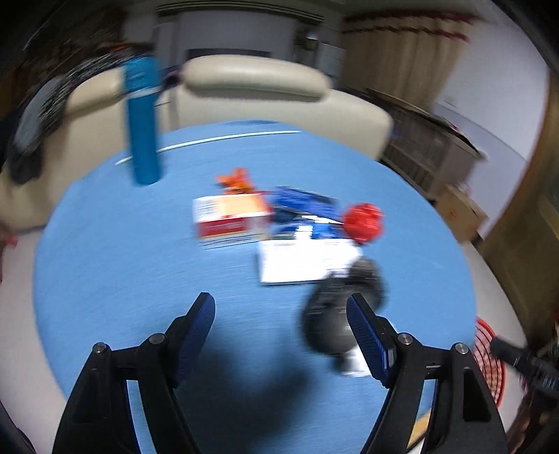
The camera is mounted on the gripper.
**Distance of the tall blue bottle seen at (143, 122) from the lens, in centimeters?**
26.1 cm

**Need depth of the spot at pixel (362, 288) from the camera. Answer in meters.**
0.204 m

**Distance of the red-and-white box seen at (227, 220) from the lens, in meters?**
0.242 m

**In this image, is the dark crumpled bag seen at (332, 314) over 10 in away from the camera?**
No

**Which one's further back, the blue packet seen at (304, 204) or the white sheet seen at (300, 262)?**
The blue packet

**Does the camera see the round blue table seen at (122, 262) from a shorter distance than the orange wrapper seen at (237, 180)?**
Yes

